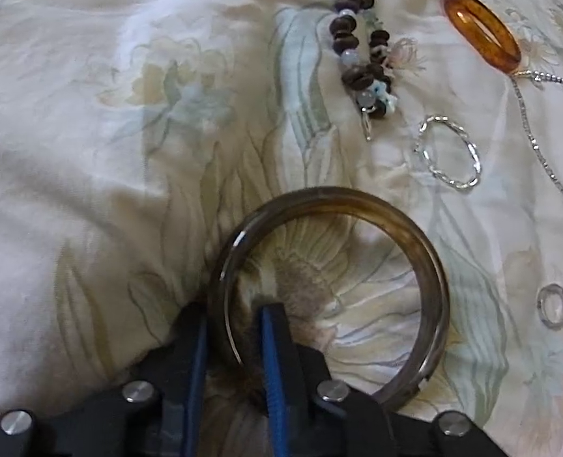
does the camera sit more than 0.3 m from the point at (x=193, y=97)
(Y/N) N
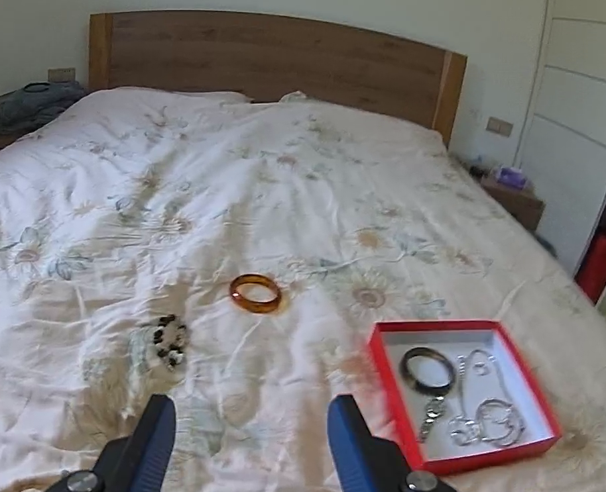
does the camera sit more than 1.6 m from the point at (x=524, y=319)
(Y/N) N
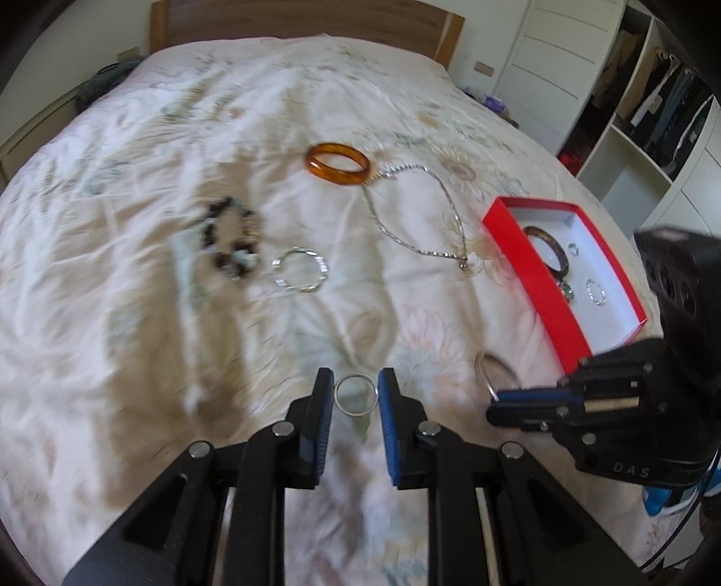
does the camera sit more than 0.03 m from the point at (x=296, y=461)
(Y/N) Y
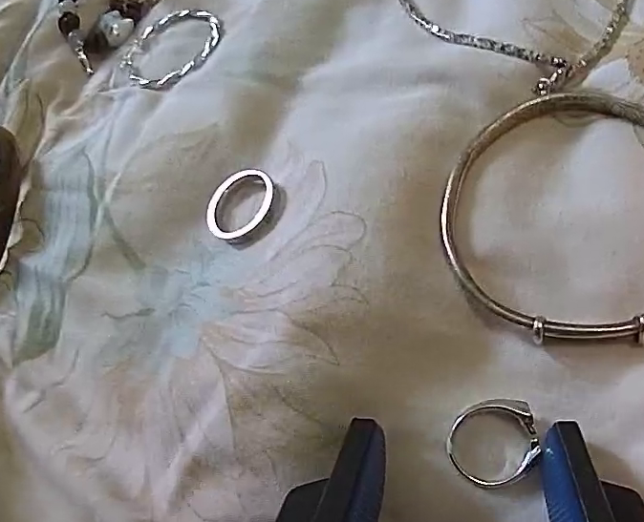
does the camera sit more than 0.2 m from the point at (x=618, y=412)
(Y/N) N
